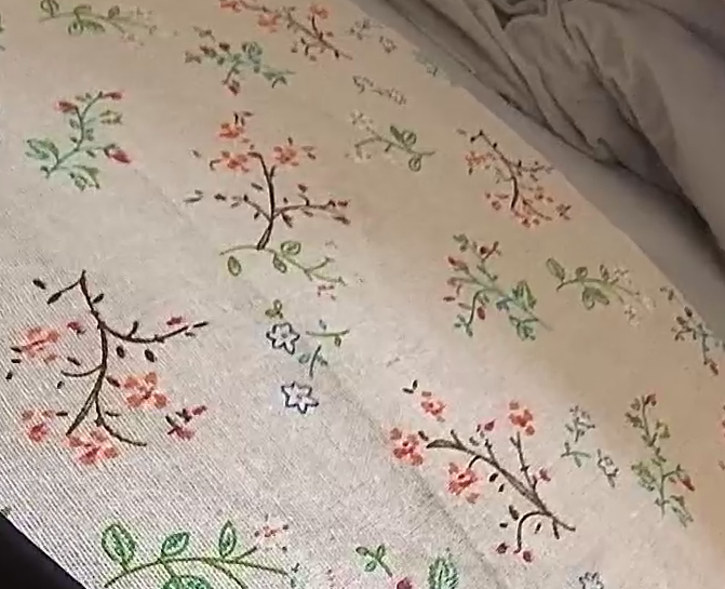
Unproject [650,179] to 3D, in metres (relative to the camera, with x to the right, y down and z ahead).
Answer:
(0.147, -0.062, 0.388)

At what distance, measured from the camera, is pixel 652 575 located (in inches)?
8.48

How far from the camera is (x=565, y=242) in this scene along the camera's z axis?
31.0 cm

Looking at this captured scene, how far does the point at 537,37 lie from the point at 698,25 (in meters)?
0.083

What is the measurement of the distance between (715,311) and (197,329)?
0.243 meters

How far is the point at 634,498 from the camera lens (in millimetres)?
233

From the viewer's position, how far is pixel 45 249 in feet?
0.653

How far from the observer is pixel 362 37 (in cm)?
35.7

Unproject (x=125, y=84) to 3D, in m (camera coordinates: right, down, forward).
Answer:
(-0.078, -0.074, 0.262)

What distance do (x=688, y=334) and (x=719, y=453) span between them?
5.7cm

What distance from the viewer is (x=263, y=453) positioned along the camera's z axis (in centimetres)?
18.4

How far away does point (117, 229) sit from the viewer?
214 millimetres

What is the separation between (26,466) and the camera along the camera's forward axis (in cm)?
15.6

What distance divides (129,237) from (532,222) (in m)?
0.161

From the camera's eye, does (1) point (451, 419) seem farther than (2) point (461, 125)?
No

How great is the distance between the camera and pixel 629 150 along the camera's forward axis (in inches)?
15.18

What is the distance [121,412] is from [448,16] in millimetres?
302

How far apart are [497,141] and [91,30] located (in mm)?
171

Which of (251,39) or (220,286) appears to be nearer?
(220,286)

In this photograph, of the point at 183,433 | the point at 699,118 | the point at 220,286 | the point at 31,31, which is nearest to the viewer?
the point at 183,433

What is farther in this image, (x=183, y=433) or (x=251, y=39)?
(x=251, y=39)

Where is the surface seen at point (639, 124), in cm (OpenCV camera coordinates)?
(13.8, -8.7, 37.6)

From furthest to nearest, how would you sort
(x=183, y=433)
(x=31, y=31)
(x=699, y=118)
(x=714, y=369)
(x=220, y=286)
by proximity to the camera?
(x=699, y=118) → (x=714, y=369) → (x=31, y=31) → (x=220, y=286) → (x=183, y=433)
